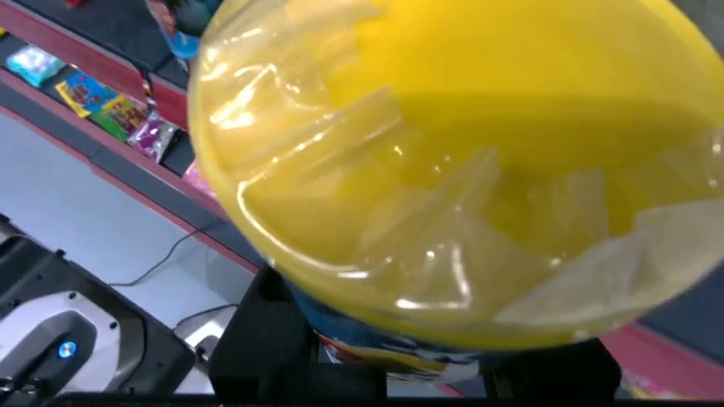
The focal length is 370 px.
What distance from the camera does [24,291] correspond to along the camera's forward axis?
379 millimetres

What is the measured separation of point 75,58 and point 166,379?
1.235 feet

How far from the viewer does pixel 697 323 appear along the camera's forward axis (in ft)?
0.898

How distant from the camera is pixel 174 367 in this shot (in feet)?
1.223

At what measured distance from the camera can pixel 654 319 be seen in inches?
10.90

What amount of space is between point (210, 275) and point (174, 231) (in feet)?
0.670

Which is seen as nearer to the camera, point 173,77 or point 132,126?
point 173,77

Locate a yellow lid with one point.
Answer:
[454, 158]

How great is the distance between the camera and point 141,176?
124.2 cm

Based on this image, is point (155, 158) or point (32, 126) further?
point (32, 126)

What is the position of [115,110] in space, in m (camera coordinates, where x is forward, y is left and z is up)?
(0.876, 0.575, 0.225)

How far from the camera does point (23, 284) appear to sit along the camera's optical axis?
0.382 m

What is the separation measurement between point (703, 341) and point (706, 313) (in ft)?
0.076

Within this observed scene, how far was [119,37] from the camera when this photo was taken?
41.9 centimetres

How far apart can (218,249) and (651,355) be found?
3.641 feet

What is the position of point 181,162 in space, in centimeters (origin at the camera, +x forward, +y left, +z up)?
(82.9, 39.7, 9.6)

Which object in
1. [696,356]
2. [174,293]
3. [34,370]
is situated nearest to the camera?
[696,356]

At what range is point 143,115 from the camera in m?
0.874
